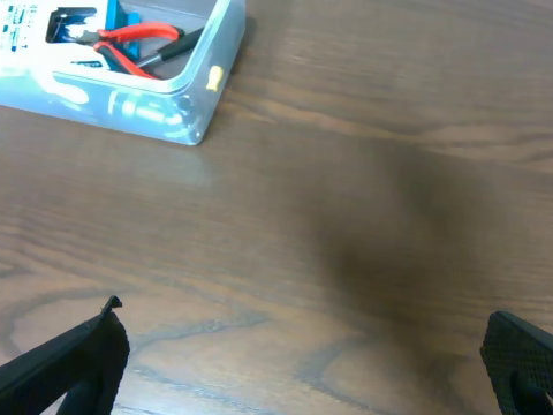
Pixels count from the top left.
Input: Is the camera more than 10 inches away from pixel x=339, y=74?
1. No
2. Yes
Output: 2. Yes
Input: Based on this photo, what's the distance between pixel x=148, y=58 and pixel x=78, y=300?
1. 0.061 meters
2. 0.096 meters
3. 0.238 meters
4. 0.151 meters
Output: 3. 0.238 meters
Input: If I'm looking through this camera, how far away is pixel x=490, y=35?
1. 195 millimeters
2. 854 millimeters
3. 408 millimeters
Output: 3. 408 millimeters
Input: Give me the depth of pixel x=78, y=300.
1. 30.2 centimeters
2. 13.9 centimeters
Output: 1. 30.2 centimeters
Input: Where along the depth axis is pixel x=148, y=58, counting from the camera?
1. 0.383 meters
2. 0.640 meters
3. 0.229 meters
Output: 1. 0.383 meters
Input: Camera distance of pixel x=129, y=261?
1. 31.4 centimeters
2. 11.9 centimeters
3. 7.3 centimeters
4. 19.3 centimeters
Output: 1. 31.4 centimeters
